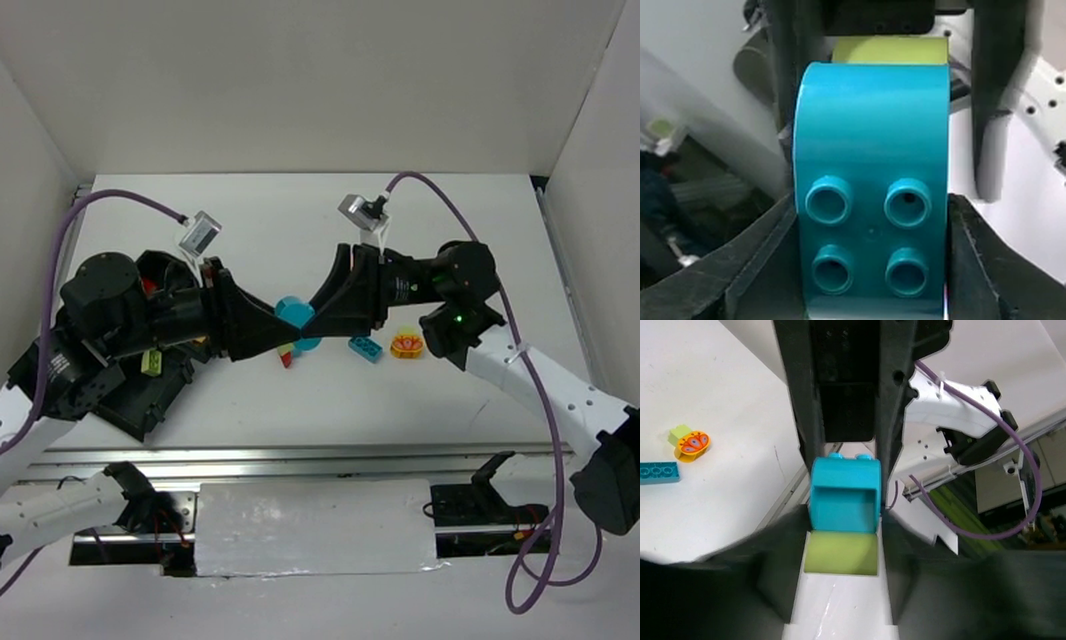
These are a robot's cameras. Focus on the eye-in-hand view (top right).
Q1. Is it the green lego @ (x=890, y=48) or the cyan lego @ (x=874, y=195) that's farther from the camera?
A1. the green lego

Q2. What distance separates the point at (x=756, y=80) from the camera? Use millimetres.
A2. 2878 mm

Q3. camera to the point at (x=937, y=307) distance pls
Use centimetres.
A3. 12.6 cm

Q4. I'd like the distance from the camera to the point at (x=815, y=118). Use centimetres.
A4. 12.1 cm

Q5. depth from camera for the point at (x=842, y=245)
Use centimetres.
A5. 12.5 cm

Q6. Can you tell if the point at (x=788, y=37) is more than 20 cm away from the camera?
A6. nope

